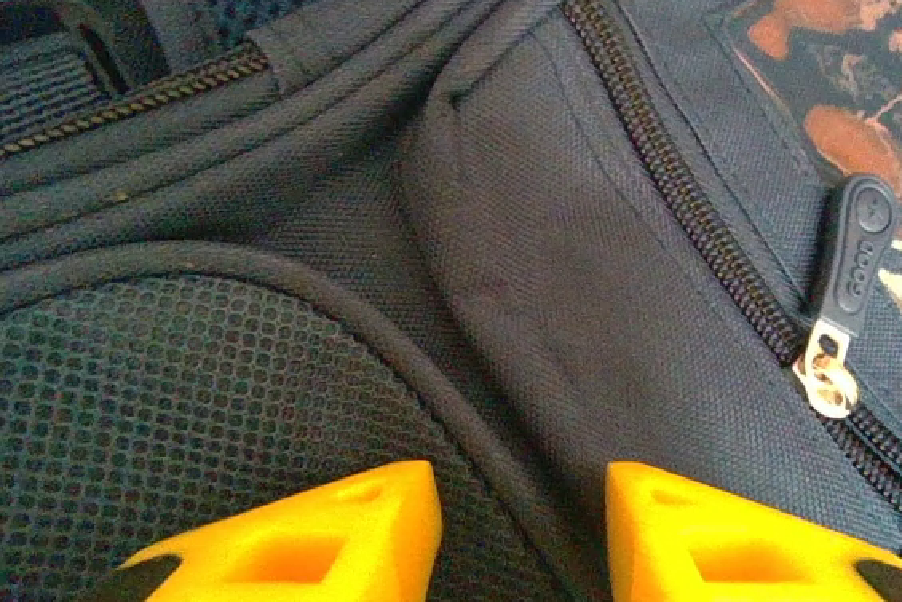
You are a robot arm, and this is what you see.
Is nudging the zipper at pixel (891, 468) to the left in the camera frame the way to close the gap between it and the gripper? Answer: yes
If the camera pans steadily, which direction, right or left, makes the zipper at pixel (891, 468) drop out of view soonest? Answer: left
